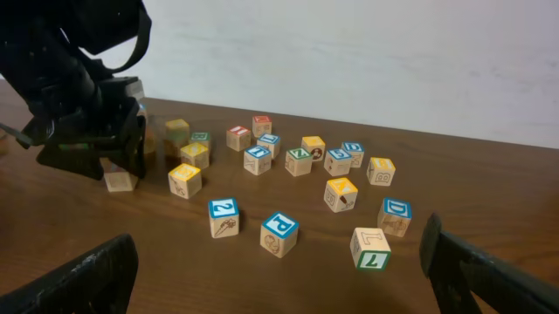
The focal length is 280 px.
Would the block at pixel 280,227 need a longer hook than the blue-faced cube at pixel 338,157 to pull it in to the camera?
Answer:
no
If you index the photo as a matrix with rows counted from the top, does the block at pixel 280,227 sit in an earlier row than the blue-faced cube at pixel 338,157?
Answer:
no
